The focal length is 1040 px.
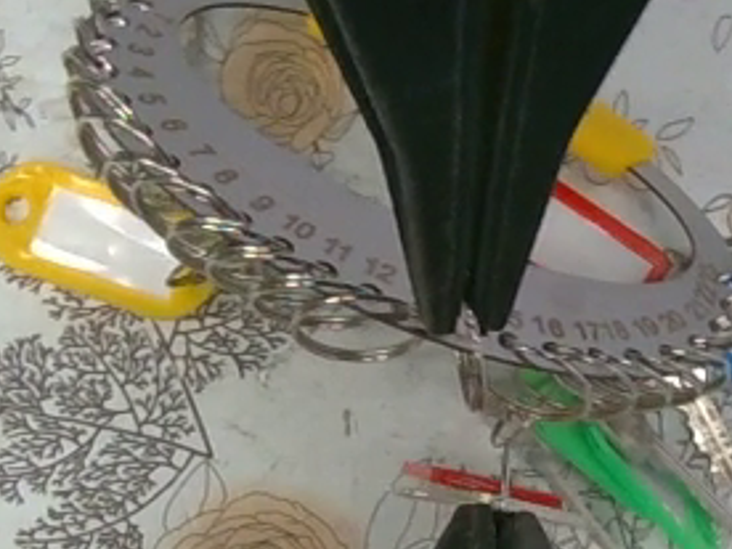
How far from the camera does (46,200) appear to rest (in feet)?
0.70

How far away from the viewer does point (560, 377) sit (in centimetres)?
17.0

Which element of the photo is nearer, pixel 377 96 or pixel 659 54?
pixel 377 96

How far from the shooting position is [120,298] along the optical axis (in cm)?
20.7

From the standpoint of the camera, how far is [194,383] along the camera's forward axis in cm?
21.5

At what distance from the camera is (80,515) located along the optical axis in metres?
0.21

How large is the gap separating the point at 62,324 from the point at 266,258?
6.6cm

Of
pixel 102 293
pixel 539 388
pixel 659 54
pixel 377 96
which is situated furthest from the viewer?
pixel 659 54

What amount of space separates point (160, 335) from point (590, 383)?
0.09m

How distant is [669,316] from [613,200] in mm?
55

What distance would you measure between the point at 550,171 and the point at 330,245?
0.161ft

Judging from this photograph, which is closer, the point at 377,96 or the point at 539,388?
the point at 377,96

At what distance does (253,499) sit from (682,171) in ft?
0.41

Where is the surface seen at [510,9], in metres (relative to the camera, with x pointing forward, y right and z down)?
(0.113, 0.016, -0.028)

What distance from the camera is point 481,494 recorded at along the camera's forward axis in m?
0.22

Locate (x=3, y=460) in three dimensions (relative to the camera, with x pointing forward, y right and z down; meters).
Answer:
(0.207, -0.069, 0.036)

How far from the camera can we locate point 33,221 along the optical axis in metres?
0.21

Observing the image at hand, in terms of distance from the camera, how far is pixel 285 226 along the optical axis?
16.9 cm

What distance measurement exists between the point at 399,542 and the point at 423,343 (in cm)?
4.3

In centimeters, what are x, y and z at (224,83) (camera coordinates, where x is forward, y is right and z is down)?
(22.8, -2.9, -3.9)

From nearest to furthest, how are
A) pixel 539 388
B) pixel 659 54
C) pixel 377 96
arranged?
pixel 377 96 → pixel 539 388 → pixel 659 54

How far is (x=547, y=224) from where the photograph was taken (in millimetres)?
233

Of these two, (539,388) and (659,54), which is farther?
(659,54)
